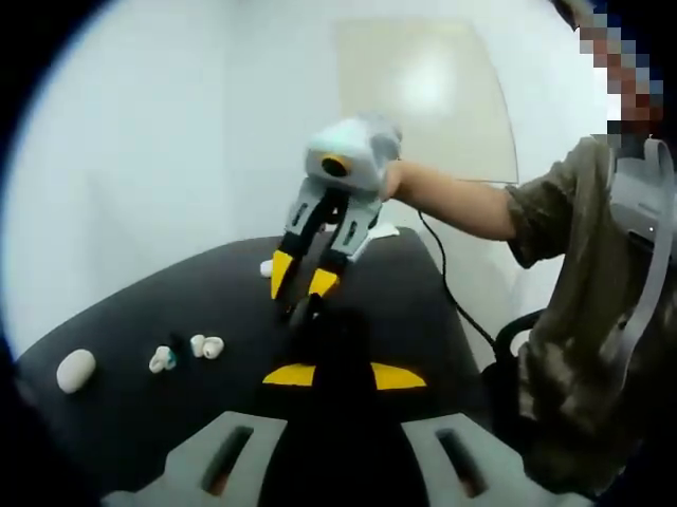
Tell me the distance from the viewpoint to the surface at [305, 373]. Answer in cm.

Approx. 9.4 centimetres

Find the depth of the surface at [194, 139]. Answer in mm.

Approx. 569 millimetres

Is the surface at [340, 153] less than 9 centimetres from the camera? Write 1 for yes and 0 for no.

0

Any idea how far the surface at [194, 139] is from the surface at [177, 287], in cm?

Approx. 57.9 centimetres

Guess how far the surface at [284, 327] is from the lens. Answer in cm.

Approx. 18.6 centimetres

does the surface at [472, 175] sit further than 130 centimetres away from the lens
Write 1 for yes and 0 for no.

0

